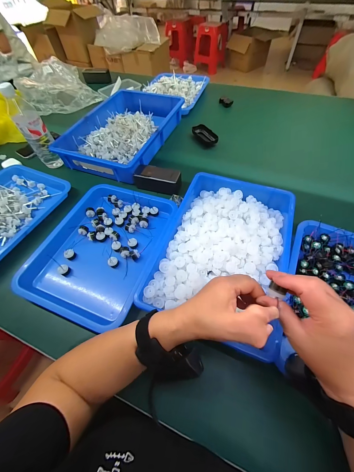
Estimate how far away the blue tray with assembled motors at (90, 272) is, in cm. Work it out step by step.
Edge pixels: (126, 189), (60, 316)
Real span ≈ 33.5 cm
Span in pixels = √((126 − 60)² + (316 − 189)²) = 143 px
Focal length ≈ 200 px
Depth = focal length × real span ÷ span in pixels = 200 × 33.5 ÷ 143 = 46.9 cm
